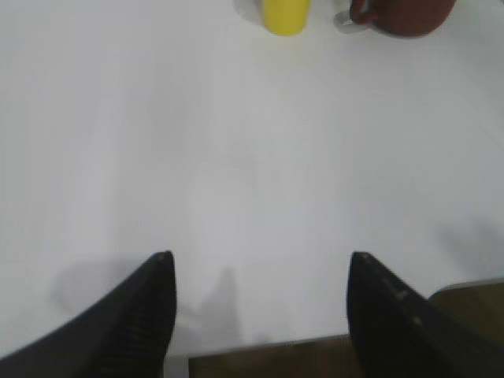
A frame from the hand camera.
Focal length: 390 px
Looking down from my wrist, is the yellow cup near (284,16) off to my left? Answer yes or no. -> no
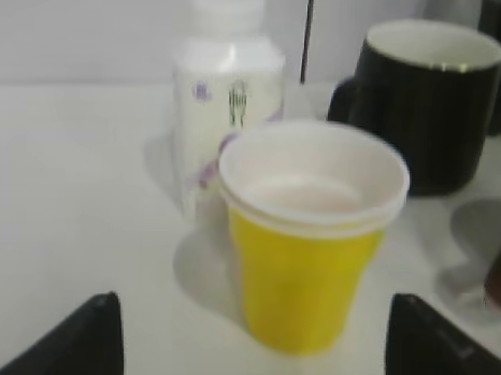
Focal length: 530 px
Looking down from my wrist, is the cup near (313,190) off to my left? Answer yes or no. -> no
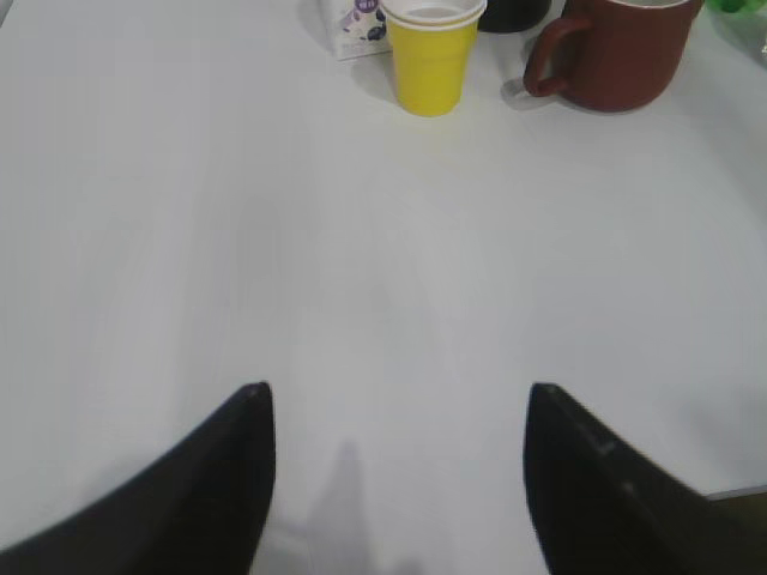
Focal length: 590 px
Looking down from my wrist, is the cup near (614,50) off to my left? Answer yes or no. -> no
